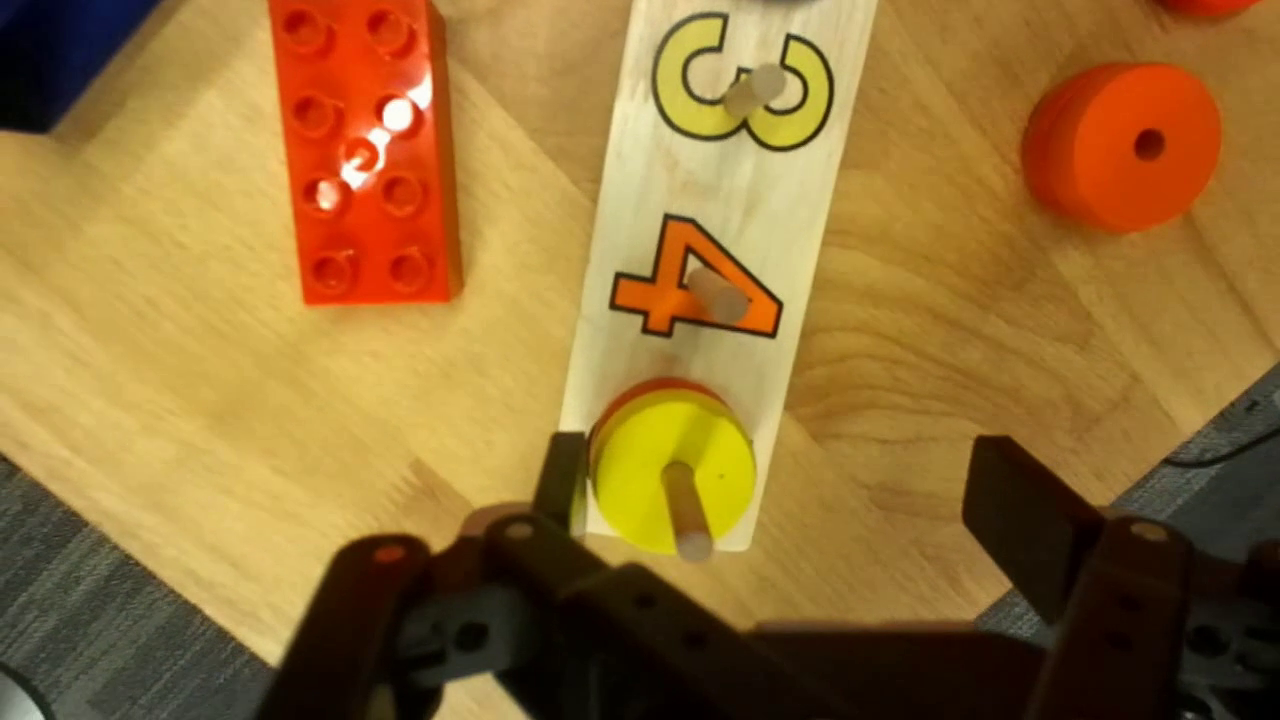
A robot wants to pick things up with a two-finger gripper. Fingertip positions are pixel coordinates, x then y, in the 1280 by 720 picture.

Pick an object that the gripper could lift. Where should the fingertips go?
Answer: [[1093, 274], [1107, 21]]

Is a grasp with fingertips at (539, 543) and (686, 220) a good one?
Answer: No

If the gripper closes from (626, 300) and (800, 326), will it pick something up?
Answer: Yes

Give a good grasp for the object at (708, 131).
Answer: [[622, 230], [819, 454]]

